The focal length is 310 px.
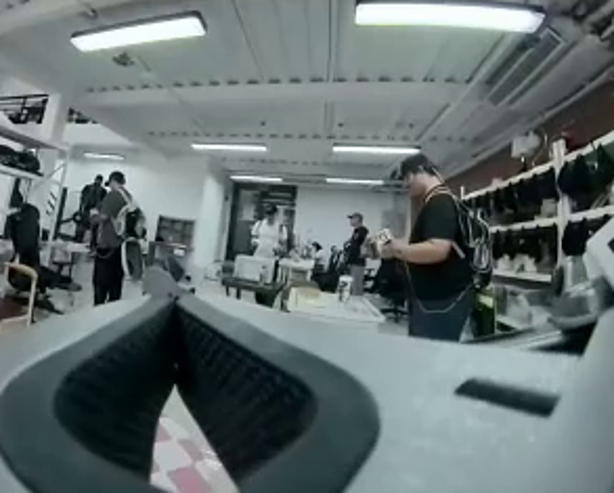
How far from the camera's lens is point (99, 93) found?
10.717ft

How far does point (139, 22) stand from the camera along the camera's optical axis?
61.14 inches

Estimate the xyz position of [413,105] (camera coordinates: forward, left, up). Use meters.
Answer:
(3.963, -1.451, 1.669)

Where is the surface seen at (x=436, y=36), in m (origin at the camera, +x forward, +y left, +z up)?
(2.478, -1.266, 1.671)

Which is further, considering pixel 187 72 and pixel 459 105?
pixel 459 105

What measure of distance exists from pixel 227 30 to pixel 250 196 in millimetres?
3346

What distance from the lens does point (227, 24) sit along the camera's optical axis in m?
2.145

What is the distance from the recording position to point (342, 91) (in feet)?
11.055

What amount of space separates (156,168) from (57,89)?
2259 mm

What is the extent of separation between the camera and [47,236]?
3.008m

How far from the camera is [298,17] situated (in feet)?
7.067

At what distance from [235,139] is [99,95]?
2.251 metres

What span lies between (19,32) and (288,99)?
312.3 cm

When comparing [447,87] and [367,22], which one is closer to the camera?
[367,22]

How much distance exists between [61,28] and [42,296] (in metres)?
2.806

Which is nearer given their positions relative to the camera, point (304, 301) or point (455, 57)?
point (304, 301)

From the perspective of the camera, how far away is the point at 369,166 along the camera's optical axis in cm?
552.6

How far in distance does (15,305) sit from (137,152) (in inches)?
152.62

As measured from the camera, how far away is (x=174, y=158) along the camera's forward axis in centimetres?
486.6

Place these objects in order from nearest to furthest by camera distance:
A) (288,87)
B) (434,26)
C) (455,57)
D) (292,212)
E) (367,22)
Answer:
(367,22) → (434,26) → (455,57) → (288,87) → (292,212)

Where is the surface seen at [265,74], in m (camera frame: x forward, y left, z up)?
(3.114, 0.353, 1.833)

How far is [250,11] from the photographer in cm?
201.6

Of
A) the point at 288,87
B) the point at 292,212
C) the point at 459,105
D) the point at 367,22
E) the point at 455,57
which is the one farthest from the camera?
the point at 292,212
